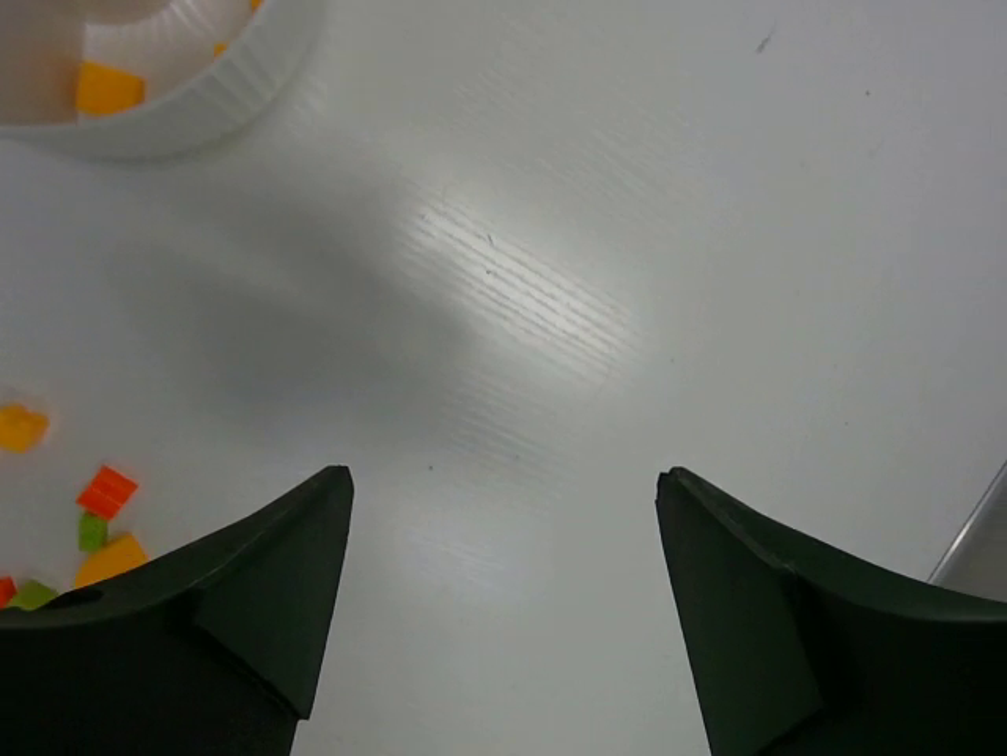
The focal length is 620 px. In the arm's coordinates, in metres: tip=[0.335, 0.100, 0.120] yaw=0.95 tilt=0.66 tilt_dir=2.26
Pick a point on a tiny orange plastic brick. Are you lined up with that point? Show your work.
Tiny orange plastic brick: at (123, 555)
Where the gripper would land if lowered vertically: (446, 367)
Gap right in the picture ≈ -0.143 m
Gap up in the picture ≈ -0.077 m
Picture right, in the arm's axes = (cos(yaw), sin(yaw)) = (cos(0.95), sin(0.95)) = (0.582, 0.813)
Picture up, in the arm's axes = (-sin(yaw), cos(yaw)) = (-0.813, 0.582)
Move = gap right * picture right + gap up * picture up = -0.143 * (0.582, 0.813) + (-0.077) * (-0.813, 0.582) = (-0.021, -0.161) m
Target = tip + move = (0.335, 0.100) + (-0.021, -0.161) = (0.314, -0.061) m
Distance to move = sqrt((-0.021)^2 + (-0.161)^2) = 0.162 m
Lined up (within 0.02 m)? 0.162 >= 0.02, so no
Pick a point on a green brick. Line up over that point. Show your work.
Green brick: at (92, 531)
Where the gripper would land if lowered vertically: (446, 367)
Gap right in the picture ≈ -0.151 m
Gap up in the picture ≈ -0.062 m
Picture right, in the arm's axes = (cos(yaw), sin(yaw)) = (cos(0.95), sin(0.95)) = (0.582, 0.813)
Picture up, in the arm's axes = (-sin(yaw), cos(yaw)) = (-0.813, 0.582)
Move = gap right * picture right + gap up * picture up = -0.151 * (0.582, 0.813) + (-0.062) * (-0.813, 0.582) = (-0.037, -0.159) m
Target = tip + move = (0.335, 0.100) + (-0.037, -0.159) = (0.298, -0.059) m
Distance to move = sqrt((-0.037)^2 + (-0.159)^2) = 0.163 m
Lined up already (within 0.02 m)? 0.163 >= 0.02, so no
